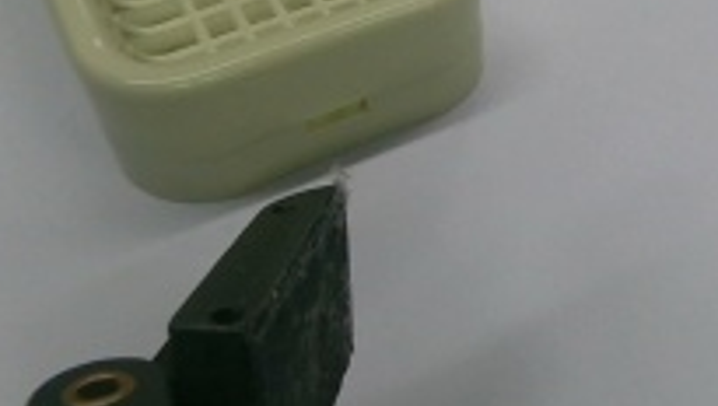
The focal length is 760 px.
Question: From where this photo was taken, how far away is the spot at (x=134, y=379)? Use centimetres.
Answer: 7.2cm.

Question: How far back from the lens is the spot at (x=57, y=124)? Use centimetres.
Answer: 18.3cm.

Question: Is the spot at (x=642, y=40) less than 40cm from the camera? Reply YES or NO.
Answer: YES.

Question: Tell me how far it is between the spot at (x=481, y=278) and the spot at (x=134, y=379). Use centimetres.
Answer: 9.1cm.

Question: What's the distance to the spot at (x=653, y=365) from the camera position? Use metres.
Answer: 0.137m.

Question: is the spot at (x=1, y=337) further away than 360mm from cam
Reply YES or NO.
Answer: NO.

